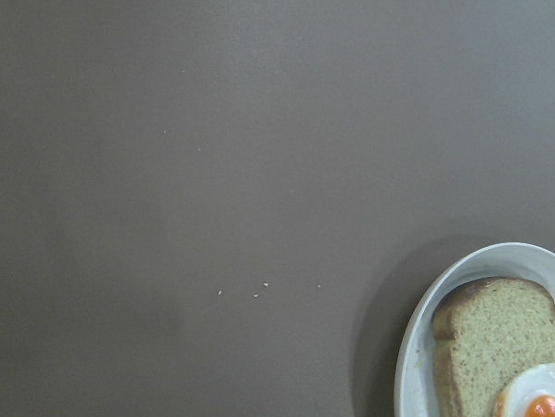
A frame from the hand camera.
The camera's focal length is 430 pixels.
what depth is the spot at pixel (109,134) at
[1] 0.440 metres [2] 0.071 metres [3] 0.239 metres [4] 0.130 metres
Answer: 3
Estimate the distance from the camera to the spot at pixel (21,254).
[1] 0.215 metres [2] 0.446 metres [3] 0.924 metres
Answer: 1
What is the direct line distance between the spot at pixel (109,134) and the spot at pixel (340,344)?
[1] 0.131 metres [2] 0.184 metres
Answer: 2
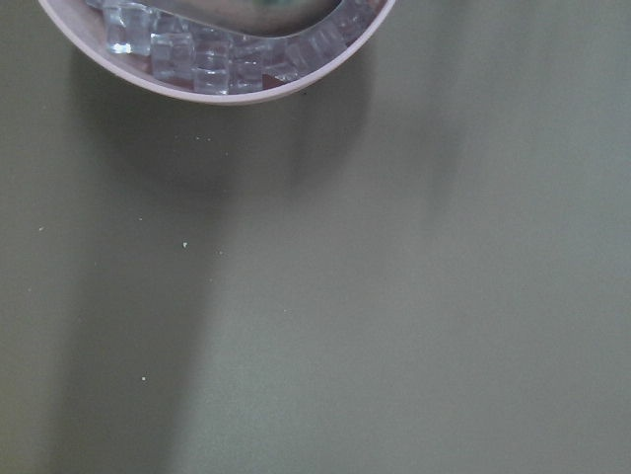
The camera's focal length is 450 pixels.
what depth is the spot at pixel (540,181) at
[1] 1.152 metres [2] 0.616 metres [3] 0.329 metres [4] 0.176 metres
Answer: 3
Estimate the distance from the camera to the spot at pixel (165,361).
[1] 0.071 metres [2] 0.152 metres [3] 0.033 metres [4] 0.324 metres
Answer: 4
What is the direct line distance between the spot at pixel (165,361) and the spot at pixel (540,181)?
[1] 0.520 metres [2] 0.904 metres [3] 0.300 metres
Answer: 3
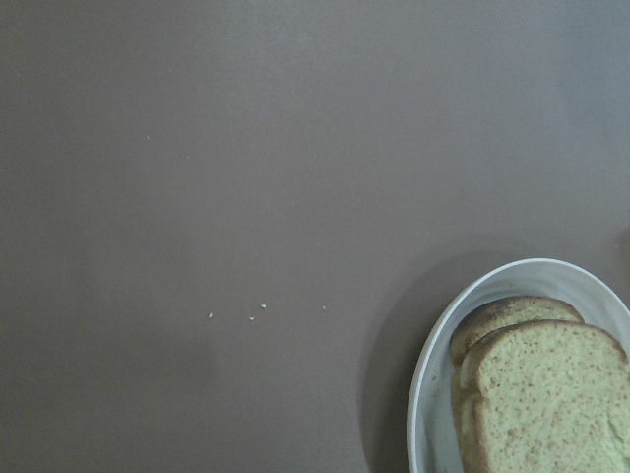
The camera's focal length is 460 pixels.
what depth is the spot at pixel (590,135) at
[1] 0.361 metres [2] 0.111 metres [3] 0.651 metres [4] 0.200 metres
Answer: 1
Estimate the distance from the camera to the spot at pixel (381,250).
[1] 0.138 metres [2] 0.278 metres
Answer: 2
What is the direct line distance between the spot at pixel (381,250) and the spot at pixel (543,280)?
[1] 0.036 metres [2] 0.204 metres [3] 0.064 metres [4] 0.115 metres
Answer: 4
